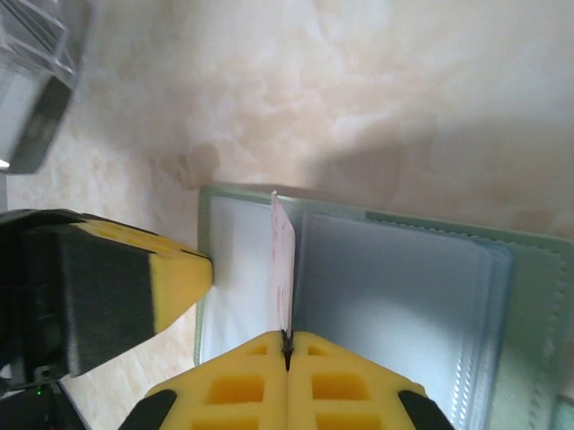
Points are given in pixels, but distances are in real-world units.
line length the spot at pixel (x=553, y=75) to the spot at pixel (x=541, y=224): 4 centimetres.
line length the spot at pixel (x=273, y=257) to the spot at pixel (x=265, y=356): 7 centimetres.
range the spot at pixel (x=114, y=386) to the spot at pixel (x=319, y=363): 29 centimetres.
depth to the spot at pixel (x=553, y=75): 9 centimetres.
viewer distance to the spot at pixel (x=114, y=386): 30 centimetres.
